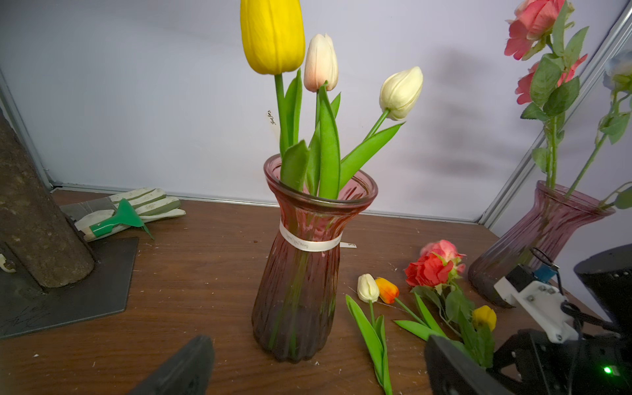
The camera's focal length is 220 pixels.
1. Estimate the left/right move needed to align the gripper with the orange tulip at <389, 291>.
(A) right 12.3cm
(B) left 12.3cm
A
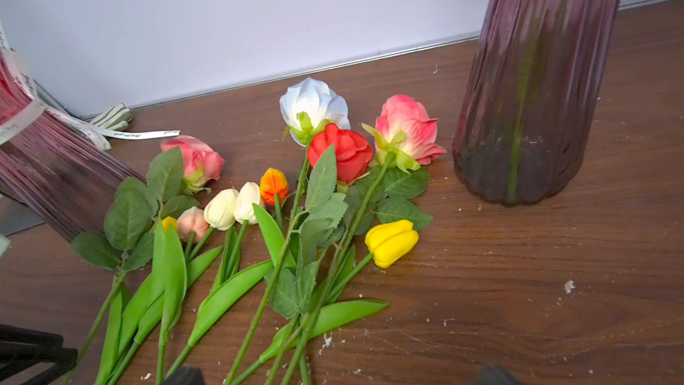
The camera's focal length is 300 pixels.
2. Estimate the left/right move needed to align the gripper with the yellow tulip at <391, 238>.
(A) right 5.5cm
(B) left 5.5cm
A
